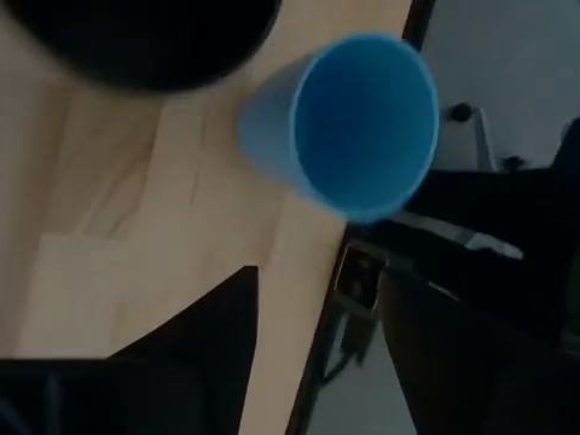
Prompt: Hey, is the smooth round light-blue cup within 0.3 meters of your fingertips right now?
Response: Yes.

